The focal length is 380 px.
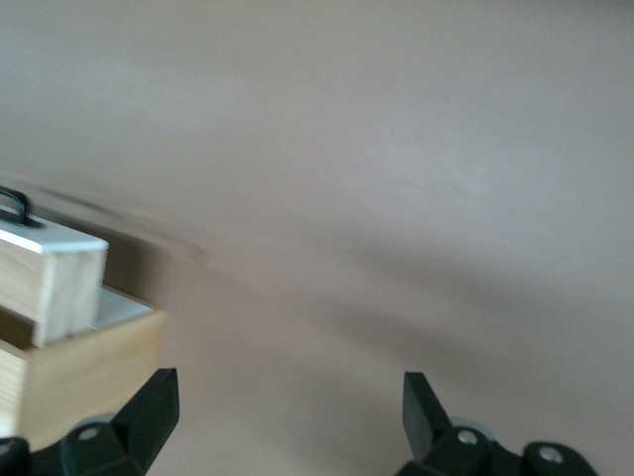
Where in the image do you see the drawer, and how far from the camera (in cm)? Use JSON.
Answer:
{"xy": [50, 273], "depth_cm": 39.2}

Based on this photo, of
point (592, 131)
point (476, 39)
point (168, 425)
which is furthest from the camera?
point (476, 39)

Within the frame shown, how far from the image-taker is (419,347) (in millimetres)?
455

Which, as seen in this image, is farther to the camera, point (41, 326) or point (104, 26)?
point (104, 26)

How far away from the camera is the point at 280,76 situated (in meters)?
0.479

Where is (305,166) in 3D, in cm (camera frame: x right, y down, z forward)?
(-1.7, -9.2, 47.9)

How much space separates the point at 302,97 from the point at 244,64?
0.309 ft

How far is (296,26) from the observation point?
468 millimetres

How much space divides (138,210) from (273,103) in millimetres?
261

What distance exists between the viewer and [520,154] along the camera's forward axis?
0.404 m

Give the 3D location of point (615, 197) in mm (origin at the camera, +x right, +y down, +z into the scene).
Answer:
(298, -42, 381)

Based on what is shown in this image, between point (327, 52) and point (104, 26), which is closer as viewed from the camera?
point (327, 52)

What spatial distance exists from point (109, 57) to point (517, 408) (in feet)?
2.345

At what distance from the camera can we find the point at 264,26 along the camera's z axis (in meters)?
0.481

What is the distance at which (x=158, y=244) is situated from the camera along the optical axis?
0.560 m

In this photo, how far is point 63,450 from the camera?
0.331 ft

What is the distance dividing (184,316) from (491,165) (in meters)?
0.452

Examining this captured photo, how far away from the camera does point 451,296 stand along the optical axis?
1.440ft
